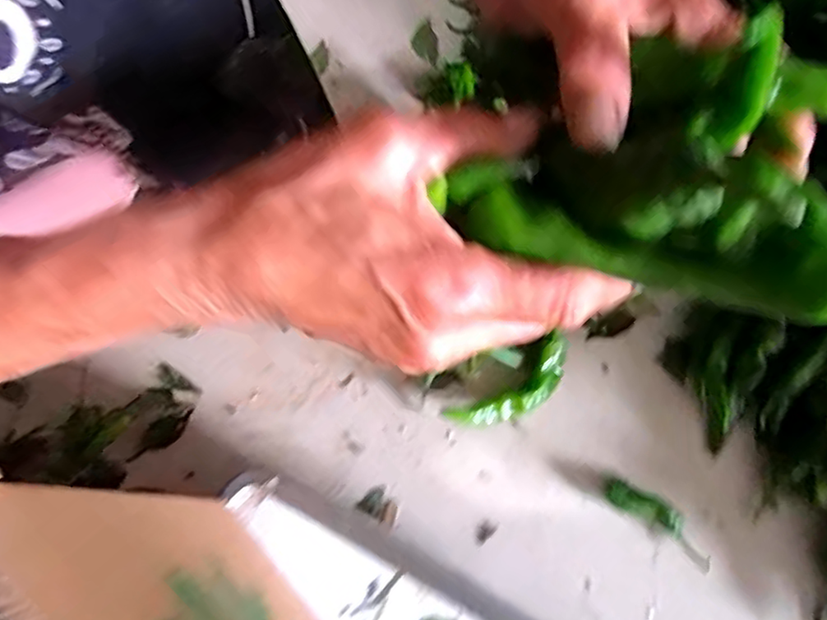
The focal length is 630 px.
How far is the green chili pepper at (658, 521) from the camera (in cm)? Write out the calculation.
Endpoints: (604, 480), (710, 558)
Actual span ≈ 10.6 cm
Span in the image = √((710 − 604)² + (558 − 480)²) = 132 px
Depth = focal length × actual span ÷ span in the image = 630 × 10.6 ÷ 132 = 50.6 cm
